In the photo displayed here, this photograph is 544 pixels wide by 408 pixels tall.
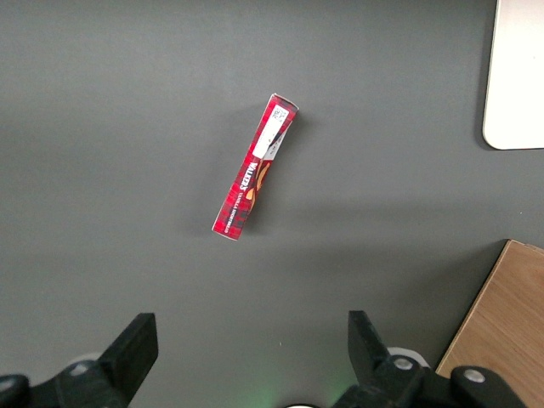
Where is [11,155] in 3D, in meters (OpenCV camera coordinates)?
(-0.456, -0.091, 0.568)

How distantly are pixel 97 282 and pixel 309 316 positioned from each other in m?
0.410

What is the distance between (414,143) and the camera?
538 mm

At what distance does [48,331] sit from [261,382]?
442mm

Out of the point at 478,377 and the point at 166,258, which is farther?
the point at 166,258

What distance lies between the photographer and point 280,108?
435 millimetres

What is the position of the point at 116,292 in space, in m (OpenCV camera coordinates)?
(-0.304, 0.162, 0.630)

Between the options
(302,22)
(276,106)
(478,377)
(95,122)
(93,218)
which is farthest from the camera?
(93,218)

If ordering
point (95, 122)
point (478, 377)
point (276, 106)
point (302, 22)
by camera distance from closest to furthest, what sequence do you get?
point (478, 377) → point (276, 106) → point (302, 22) → point (95, 122)

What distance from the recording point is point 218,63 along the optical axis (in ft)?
1.697

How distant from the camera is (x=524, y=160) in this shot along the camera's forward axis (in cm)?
53.9

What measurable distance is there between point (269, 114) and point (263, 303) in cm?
35.8

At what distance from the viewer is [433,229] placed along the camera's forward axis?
57.5cm

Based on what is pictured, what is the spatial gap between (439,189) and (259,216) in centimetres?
30.9

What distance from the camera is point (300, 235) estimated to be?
23.09 inches

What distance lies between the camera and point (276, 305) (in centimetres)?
62.4

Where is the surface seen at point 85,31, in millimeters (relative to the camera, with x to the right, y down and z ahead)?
(-296, -276, 512)

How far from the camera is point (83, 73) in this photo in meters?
0.528

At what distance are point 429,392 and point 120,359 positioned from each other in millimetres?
101

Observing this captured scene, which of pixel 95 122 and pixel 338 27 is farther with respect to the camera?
pixel 95 122

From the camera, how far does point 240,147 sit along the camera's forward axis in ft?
1.806

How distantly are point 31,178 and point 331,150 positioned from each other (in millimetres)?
527
